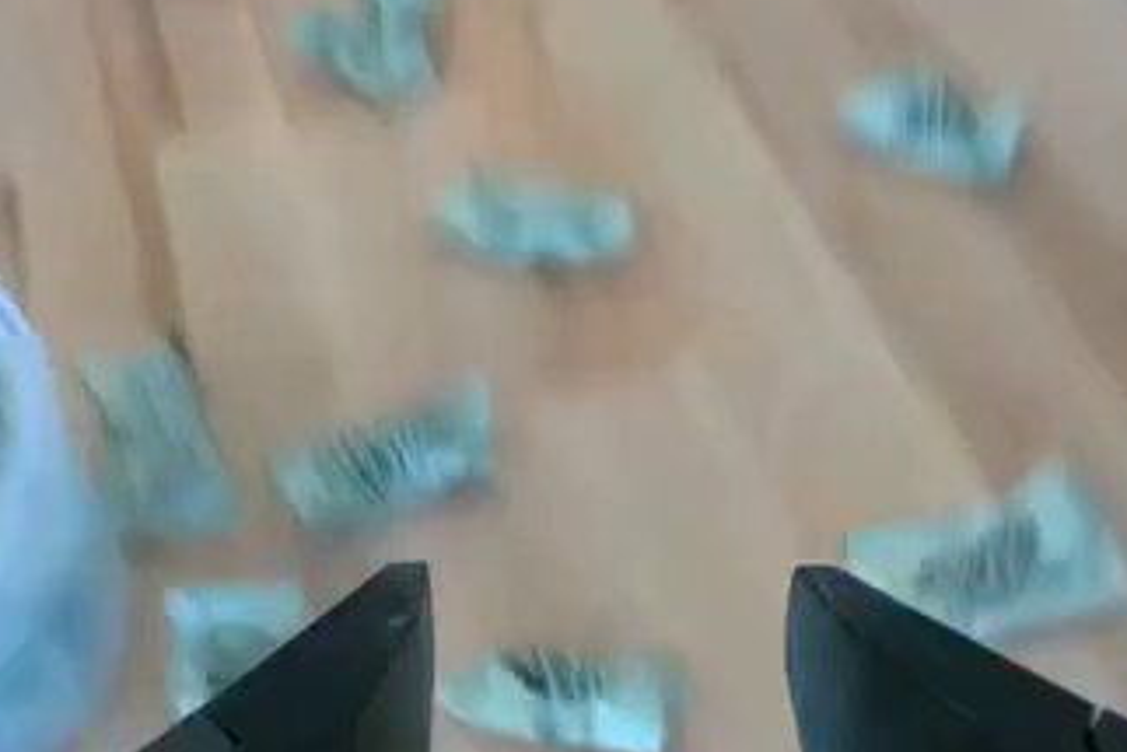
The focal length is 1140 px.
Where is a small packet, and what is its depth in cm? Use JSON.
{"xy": [558, 701], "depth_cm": 24.4}
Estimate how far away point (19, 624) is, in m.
0.211
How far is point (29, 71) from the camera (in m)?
0.393
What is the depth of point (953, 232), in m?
0.314
